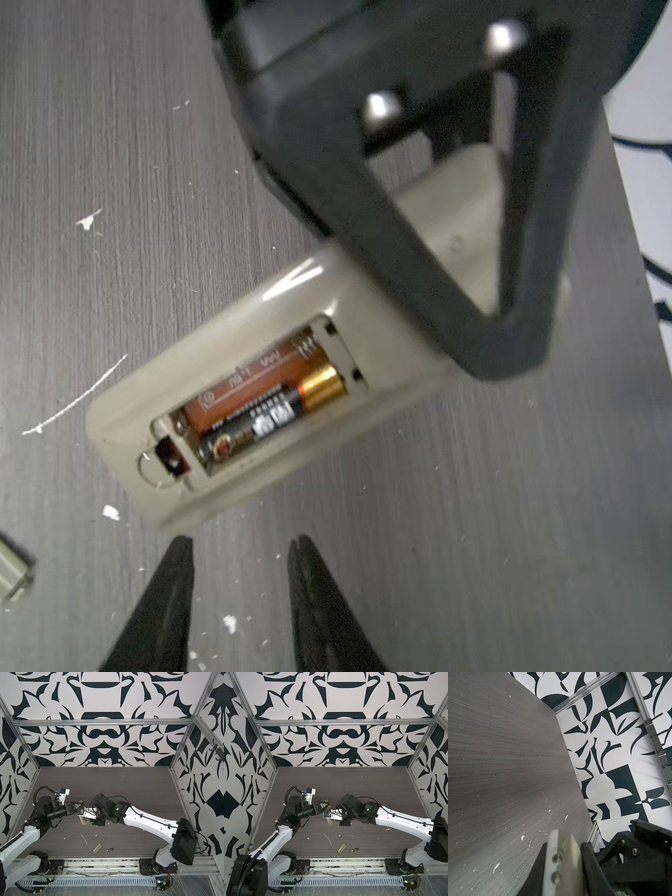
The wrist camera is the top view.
Prompt: depth of the batteries at pixel (271,416)
(Unit: cm)
Response: 10.1 cm

Prompt: For this image, is the camera closer to pixel (31,225) or not, when compared with the remote control at pixel (131,401)?
Response: Nope

Prompt: From where the camera sits, does pixel (647,286) lie nearer than pixel (554,296)?
Response: Nope

